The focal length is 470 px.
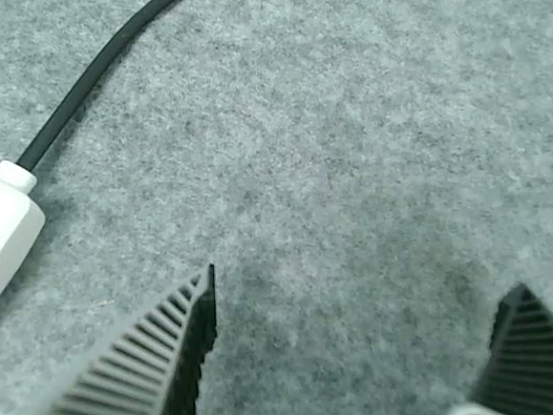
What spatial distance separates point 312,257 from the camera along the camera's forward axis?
0.162 meters

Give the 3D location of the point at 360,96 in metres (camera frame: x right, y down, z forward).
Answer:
(0.033, -0.043, 0.185)

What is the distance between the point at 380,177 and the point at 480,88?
0.062 meters

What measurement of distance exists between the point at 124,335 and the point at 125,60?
4.57 inches

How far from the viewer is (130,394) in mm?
80

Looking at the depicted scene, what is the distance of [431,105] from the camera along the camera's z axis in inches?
7.47

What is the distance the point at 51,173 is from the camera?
0.156 metres

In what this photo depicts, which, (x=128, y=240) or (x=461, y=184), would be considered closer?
(x=128, y=240)

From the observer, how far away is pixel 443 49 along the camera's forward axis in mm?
199

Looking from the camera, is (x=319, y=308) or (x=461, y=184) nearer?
(x=319, y=308)

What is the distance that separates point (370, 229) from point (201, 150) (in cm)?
6.6

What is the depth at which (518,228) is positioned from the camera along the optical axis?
7.08 inches

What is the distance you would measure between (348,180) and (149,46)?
9.0cm

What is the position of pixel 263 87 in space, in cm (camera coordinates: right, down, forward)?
(-0.5, -4.6, 17.9)

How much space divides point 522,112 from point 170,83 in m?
0.142

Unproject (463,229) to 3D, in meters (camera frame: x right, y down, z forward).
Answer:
(0.068, 0.008, 0.176)

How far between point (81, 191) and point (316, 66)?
3.93 inches

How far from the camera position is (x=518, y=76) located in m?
0.202

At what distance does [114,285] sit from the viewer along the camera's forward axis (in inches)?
5.86

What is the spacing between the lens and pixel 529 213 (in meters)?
0.183

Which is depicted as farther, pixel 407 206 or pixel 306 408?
pixel 407 206
